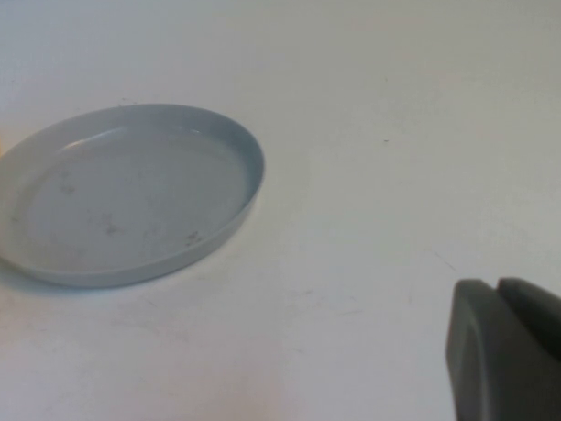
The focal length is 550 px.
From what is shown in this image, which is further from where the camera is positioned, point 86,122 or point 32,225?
point 86,122

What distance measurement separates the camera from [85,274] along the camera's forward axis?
0.301 m

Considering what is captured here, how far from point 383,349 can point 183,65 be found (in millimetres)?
344

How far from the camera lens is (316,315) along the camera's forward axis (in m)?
0.288

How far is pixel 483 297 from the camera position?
105mm

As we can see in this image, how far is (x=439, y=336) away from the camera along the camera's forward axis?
10.81 inches

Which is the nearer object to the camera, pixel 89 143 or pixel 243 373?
pixel 243 373

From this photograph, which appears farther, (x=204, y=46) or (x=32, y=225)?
(x=204, y=46)

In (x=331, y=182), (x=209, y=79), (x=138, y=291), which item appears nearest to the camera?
(x=138, y=291)

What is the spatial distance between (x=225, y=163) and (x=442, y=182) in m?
0.145

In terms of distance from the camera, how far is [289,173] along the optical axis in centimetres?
38.2

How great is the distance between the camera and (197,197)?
0.357m

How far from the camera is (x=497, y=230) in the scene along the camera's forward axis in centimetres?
33.0

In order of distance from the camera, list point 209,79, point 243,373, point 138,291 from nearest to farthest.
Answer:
1. point 243,373
2. point 138,291
3. point 209,79

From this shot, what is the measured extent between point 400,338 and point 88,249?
0.184 m

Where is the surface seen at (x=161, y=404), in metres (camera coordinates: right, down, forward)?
(-0.054, 0.088, 0.253)

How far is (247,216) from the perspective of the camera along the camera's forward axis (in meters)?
0.347

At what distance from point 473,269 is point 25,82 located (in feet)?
1.338

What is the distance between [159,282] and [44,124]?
0.205 metres

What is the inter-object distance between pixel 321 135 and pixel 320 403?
220 millimetres

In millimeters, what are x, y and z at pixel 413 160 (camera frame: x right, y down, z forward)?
(93, -35, 388)

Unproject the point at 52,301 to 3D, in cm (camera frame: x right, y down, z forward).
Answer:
(-12.4, 4.9, 30.5)

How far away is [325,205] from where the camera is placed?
354mm
